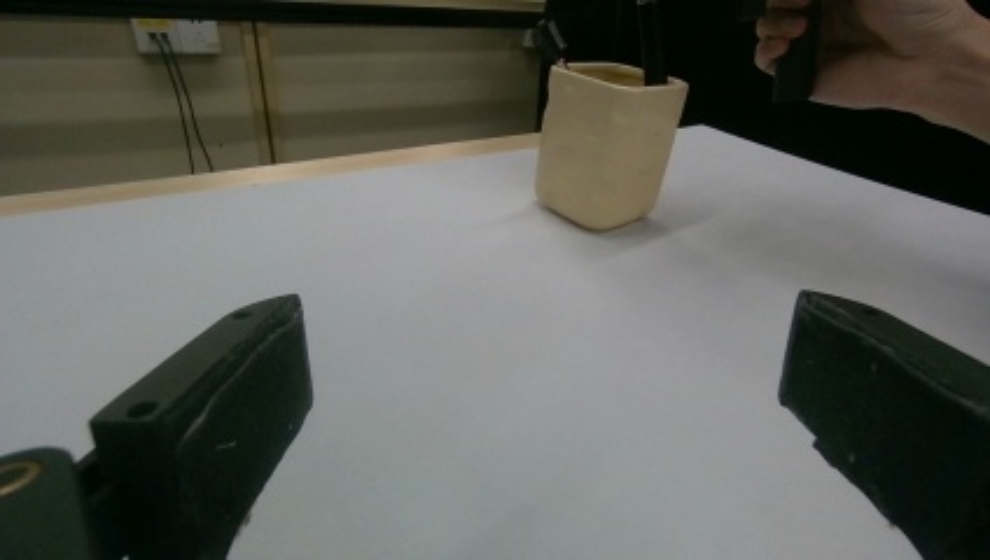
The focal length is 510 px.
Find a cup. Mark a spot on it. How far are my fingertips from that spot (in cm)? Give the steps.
Where the fingertips would meet: at (538, 314), depth ≈ 11.4 cm
Cup: at (608, 145), depth ≈ 34.8 cm
Forward = object depth − fingertip depth = 34.8 − 11.4 = 23.4 cm
Right of the fingertips ≈ 6.8 cm
Down from the fingertips ≈ -10.1 cm
Straight-line distance = √(forward² + right² + down²) = √(23.4² + 6.8² + (-10.1)²) = 26.4 cm
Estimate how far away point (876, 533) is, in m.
0.19
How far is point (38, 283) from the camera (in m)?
0.27
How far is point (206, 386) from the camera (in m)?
0.06
